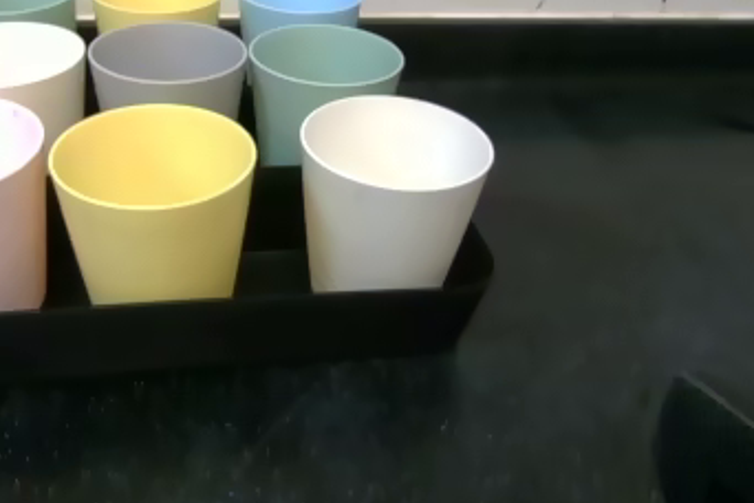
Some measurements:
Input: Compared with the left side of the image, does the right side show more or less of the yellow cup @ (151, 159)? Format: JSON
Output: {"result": "less"}
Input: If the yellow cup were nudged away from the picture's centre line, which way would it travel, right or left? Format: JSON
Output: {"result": "left"}
